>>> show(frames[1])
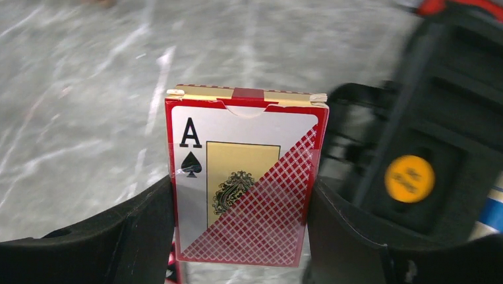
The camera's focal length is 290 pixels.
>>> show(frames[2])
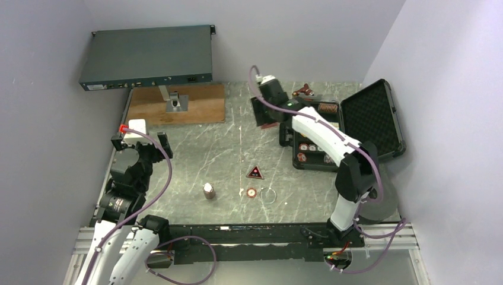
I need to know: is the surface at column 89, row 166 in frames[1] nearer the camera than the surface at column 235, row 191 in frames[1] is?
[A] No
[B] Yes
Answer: A
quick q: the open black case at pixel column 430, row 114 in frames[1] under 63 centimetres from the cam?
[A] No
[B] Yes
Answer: B
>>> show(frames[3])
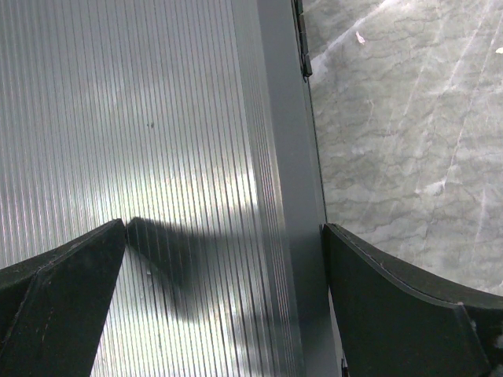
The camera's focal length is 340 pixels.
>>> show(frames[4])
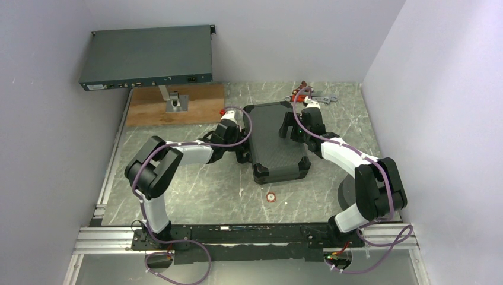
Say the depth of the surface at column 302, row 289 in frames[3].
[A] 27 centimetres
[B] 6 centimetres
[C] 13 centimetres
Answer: C
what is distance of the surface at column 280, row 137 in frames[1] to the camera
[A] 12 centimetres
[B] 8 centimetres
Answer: A
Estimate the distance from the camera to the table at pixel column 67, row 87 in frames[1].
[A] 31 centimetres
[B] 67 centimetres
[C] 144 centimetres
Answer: A
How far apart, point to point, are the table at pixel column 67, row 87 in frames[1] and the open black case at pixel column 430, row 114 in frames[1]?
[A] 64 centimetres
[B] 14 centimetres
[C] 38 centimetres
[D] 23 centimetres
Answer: C
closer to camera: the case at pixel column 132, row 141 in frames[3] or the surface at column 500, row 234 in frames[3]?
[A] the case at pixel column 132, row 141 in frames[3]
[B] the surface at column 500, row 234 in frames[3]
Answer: A
